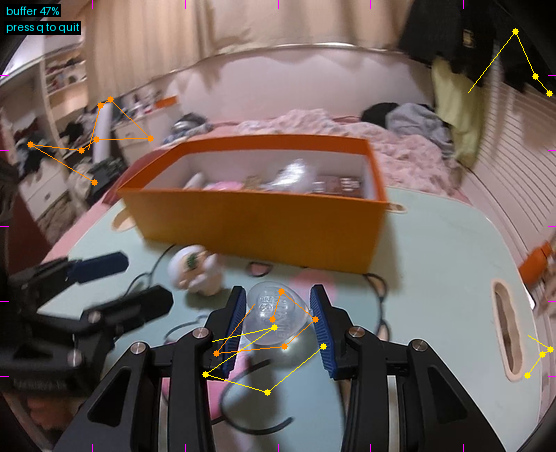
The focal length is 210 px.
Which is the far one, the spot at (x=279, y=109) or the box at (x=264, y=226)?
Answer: The spot at (x=279, y=109).
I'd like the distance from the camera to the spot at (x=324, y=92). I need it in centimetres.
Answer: 113.8 cm.
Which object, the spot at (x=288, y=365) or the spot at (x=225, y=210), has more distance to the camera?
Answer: The spot at (x=225, y=210).
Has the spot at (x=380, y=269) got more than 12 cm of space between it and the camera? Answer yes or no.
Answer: Yes.
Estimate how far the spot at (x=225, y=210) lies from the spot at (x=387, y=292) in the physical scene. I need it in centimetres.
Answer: 13.6 cm.
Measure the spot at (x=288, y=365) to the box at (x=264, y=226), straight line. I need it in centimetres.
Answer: 9.5 cm.
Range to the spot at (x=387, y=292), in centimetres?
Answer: 14.3 cm.
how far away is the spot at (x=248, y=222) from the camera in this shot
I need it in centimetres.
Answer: 15.2 cm.
